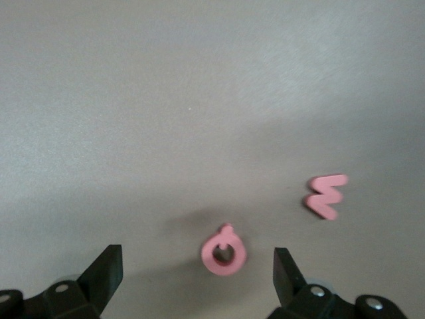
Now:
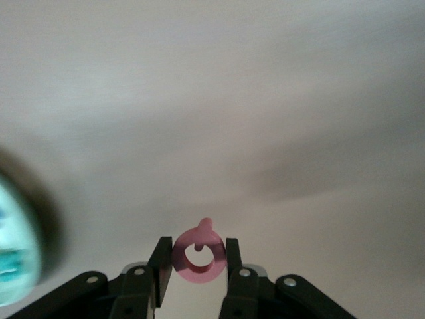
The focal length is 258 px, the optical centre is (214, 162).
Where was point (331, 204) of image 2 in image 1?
[85, 201]
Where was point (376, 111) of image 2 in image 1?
[112, 88]
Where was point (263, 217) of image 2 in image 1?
[4, 223]
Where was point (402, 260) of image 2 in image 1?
[182, 274]
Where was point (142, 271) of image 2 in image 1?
on the gripper
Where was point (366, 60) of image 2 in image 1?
[91, 34]
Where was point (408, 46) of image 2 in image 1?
[128, 22]
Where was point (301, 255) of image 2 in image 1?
[60, 276]
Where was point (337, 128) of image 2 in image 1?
[74, 107]
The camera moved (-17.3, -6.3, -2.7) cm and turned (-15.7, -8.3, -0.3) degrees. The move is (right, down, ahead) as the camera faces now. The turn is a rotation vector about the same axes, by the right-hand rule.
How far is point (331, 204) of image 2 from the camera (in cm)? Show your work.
Match in image 1: (85, 201)
Lens distortion: small
Corrected for the turn = (85, 201) rotated by (15.7, 8.3, 0.3) degrees = (129, 129)
Shift in x = 129 - 331 = -202 px
Pixels from centre = 129 - 214 = -85 px
Depth = (focal length * move right - pixels from centre * move ahead) / shift = (258 * (-17.3) - (-85) * (-2.7)) / (-202) = (-4463.4 - 229.5) / (-202) = -4692.9 / (-202) = 23.2 cm
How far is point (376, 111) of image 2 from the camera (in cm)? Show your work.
Match in image 1: (112, 88)
Lens distortion: small
Corrected for the turn = (112, 88) rotated by (15.7, 8.3, 0.3) degrees = (144, 8)
Shift in x = 144 - 376 = -232 px
Pixels from centre = 144 - 214 = -70 px
Depth = (focal length * move right - pixels from centre * move ahead) / shift = (258 * (-17.3) - (-70) * (-2.7)) / (-232) = (-4463.4 - 189) / (-232) = -4652.4 / (-232) = 20.1 cm
